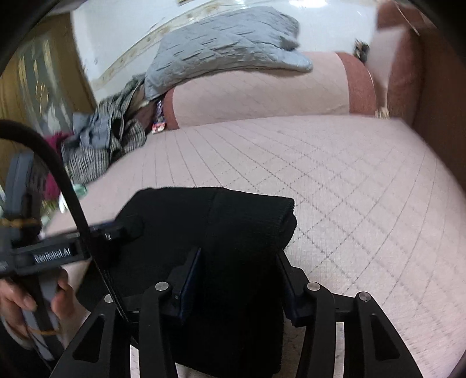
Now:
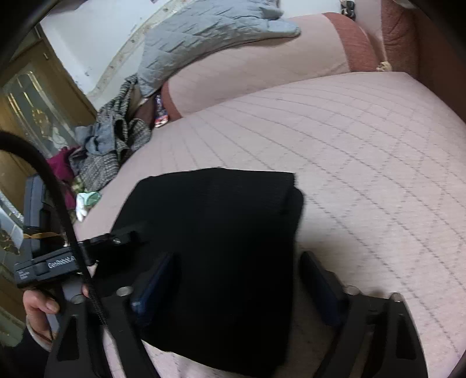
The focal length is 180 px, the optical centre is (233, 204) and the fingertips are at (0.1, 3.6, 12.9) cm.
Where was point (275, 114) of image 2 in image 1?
[275, 147]
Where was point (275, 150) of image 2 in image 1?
[274, 184]
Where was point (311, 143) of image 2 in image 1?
[307, 182]
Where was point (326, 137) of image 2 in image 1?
[321, 178]
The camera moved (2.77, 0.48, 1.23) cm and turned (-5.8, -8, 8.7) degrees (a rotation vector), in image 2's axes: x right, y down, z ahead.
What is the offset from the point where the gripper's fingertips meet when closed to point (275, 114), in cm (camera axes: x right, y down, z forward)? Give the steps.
In image 1: (275, 147)
Lens distortion: too large to triangulate
Estimated depth ≈ 27.0 cm
Right of the camera ≈ 7.0 cm
Down from the camera ≈ -15.1 cm
From the fingertips = (right, down, depth) - fingertips = (7.0, -15.1, 27.0) - (0.1, 3.6, 12.9) = (6.9, -18.7, 14.1) cm
Between the fingers? no
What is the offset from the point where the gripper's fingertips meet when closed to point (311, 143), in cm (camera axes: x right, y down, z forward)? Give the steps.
In image 1: (307, 182)
Lens distortion: too large to triangulate
Estimated depth ≈ 18.4 cm
Right of the camera ≈ 9.0 cm
Down from the camera ≈ -7.0 cm
From the fingertips = (right, down, depth) - fingertips = (9.0, -7.0, 18.4) - (0.1, 3.6, 12.9) = (8.9, -10.6, 5.5) cm
Between the fingers? no
